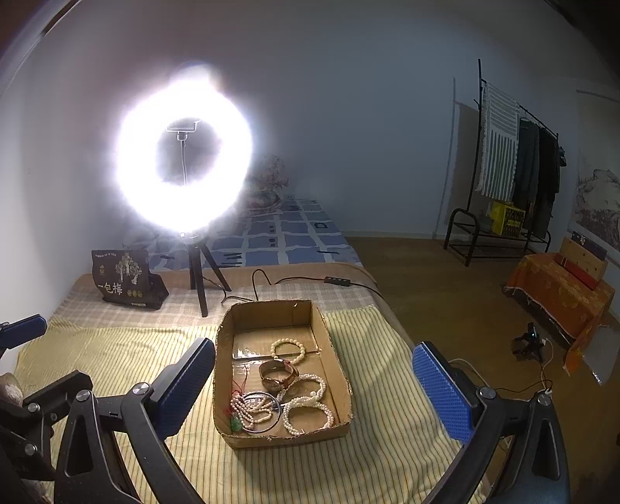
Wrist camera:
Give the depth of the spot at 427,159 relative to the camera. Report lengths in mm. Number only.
1669
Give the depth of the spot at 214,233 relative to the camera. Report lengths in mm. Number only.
993
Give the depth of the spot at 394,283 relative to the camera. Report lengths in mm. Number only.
1313
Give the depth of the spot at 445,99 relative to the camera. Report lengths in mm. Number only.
1399
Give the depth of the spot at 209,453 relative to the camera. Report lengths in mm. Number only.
228
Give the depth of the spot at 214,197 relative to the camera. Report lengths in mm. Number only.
434
